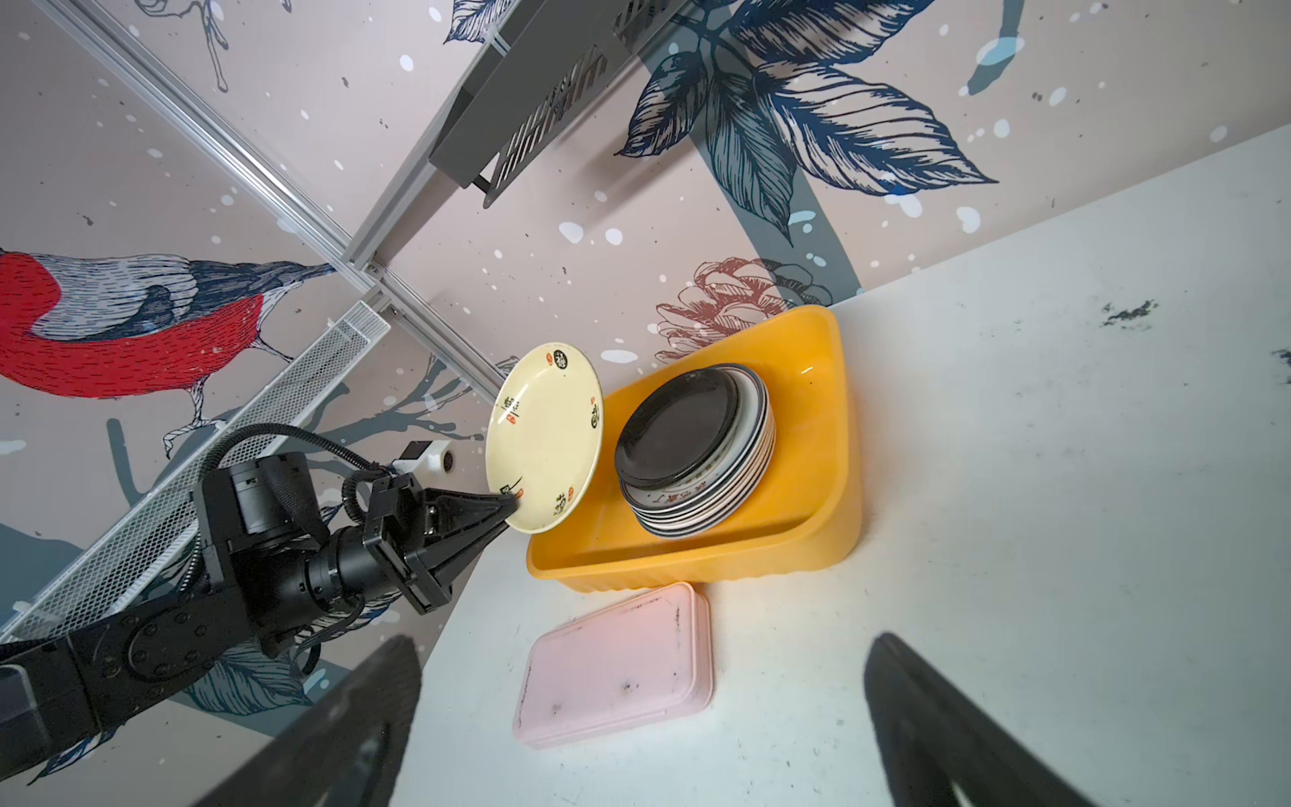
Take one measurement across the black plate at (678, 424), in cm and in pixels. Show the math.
Physical size ≈ 14.8 cm
Edge pixels: (624, 481), (729, 376)
Apparent size = √((729 − 624)² + (481 − 376)²) = 148 px
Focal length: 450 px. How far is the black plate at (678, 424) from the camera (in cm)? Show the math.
Depth = focal length × physical size ÷ apparent size = 450 × 14.8 ÷ 148 = 45.0 cm
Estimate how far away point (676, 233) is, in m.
0.568
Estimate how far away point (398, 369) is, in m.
0.765
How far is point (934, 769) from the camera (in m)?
0.075
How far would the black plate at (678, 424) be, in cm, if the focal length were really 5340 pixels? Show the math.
Depth = focal length × physical size ÷ apparent size = 5340 × 14.8 ÷ 148 = 534.0 cm
